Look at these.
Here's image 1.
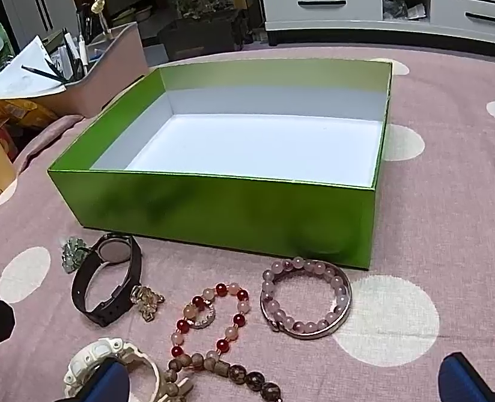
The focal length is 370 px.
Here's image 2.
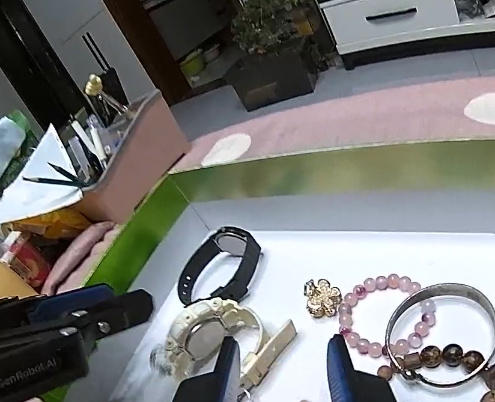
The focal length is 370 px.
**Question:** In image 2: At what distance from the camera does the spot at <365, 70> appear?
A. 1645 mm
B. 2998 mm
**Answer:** A

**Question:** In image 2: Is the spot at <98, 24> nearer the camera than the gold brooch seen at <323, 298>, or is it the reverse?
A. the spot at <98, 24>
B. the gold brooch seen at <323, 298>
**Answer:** B

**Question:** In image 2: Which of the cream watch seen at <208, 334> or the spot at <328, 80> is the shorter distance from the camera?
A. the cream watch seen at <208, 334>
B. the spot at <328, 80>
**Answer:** A

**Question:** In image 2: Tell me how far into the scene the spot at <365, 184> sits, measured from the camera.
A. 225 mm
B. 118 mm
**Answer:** A

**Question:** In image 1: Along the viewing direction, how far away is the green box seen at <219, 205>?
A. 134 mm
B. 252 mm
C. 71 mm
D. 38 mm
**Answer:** B

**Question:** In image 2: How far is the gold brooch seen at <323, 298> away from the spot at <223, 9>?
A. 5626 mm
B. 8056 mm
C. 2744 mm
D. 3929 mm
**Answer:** D

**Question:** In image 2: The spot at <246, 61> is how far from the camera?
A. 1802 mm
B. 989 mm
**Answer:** A

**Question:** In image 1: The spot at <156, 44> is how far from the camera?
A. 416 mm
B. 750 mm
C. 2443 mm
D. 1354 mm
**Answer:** C

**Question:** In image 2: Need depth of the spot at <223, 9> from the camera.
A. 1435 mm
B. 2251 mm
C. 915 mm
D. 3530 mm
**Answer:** D

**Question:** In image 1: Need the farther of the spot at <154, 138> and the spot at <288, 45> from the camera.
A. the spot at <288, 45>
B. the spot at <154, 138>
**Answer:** A

